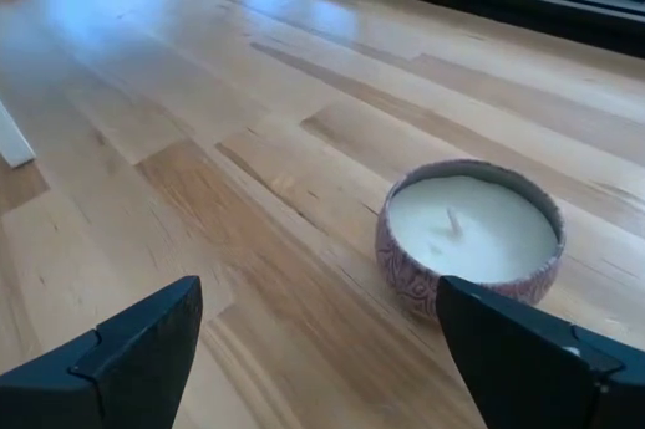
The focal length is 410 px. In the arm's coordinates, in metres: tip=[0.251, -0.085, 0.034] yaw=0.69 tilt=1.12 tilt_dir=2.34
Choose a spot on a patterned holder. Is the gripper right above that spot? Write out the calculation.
Patterned holder: at (412, 277)
Going straight down, the gripper lands at: (342, 368)
Gap right in the picture ≈ 0.026 m
Gap up in the picture ≈ 0.016 m
Picture right, in the arm's axes = (cos(yaw), sin(yaw)) = (cos(0.69), sin(0.69)) = (0.771, 0.637)
Picture up, in the arm's axes = (-sin(yaw), cos(yaw)) = (-0.637, 0.771)
Move = gap right · picture right + gap up · picture up = 0.026 · (0.771, 0.637) + 0.016 · (-0.637, 0.771) = (0.010, 0.029) m
New position = tip + move = (0.251, -0.085) + (0.010, 0.029) = (0.261, -0.056) m
Distance to move = √(0.010² + 0.029²) = 0.031 m
Lined up (within 0.02 m)? 0.031 ≥ 0.02, so no
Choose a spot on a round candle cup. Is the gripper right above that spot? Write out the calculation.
Round candle cup: at (471, 221)
Going straight down, the gripper lands at: (342, 368)
Gap right in the picture ≈ 0.052 m
Gap up in the picture ≈ 0.038 m
Picture right, in the arm's axes = (cos(yaw), sin(yaw)) = (cos(0.69), sin(0.69)) = (0.771, 0.637)
Picture up, in the arm's axes = (-sin(yaw), cos(yaw)) = (-0.637, 0.771)
Move = gap right · picture right + gap up · picture up = 0.052 · (0.771, 0.637) + 0.038 · (-0.637, 0.771) = (0.016, 0.062) m
New position = tip + move = (0.251, -0.085) + (0.016, 0.062) = (0.267, -0.023) m
Distance to move = √(0.016² + 0.062²) = 0.064 m
Lined up (within 0.02 m)? 0.064 ≥ 0.02, so no
